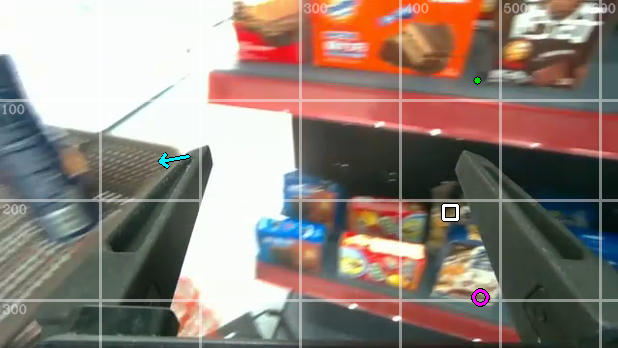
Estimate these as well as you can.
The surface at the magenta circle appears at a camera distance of 538 mm.
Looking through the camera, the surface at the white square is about 522 mm away.
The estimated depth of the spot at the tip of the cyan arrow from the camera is 335 mm.
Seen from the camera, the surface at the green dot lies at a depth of 329 mm.
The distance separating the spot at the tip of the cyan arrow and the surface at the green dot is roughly 344 mm.
